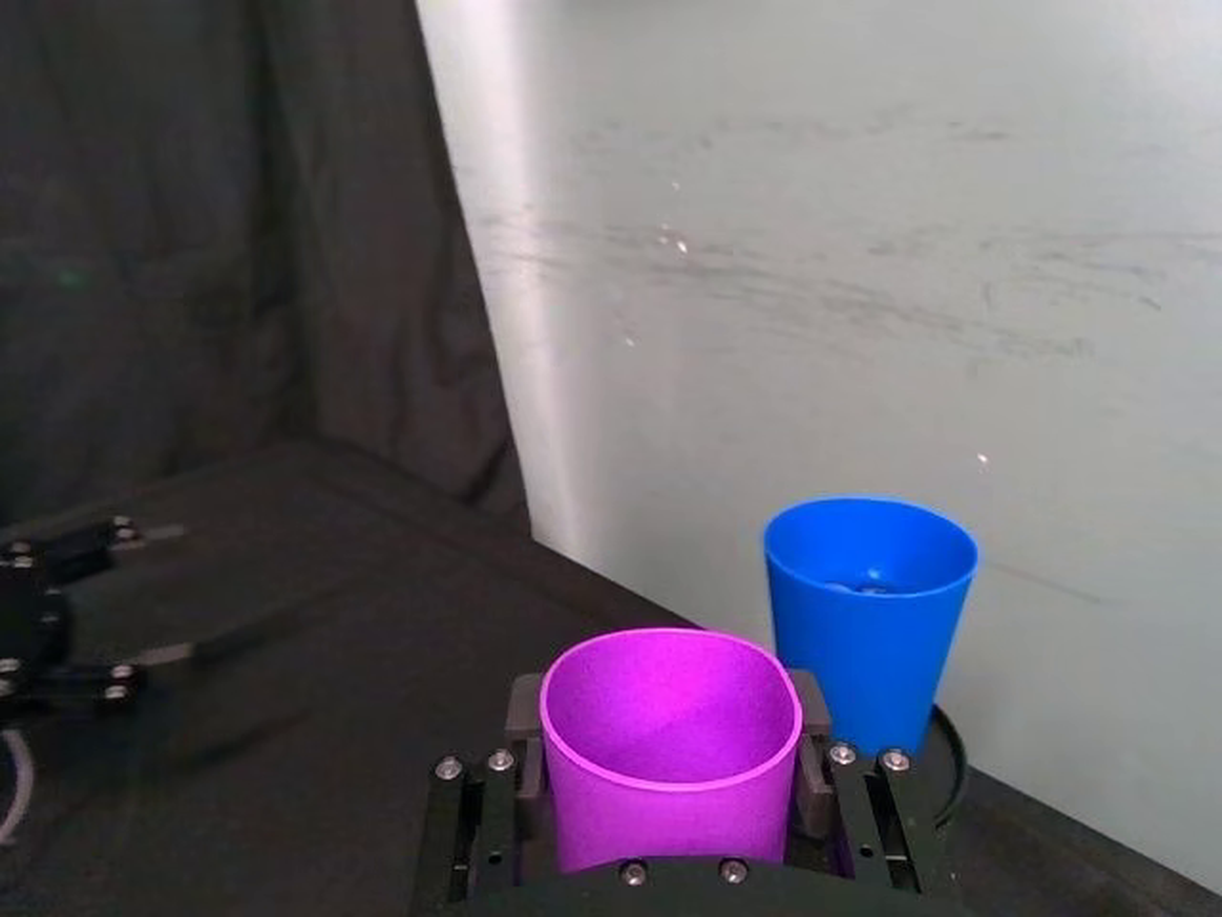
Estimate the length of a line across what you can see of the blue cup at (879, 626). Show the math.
Physical size ~ 5.2 cm
Endpoints: (771, 593), (948, 647)
Apparent size = sqrt((948 - 771)**2 + (647 - 593)**2) = 185 px
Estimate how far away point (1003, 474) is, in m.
0.583
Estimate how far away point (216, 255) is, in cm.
75.1
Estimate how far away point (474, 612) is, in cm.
51.6
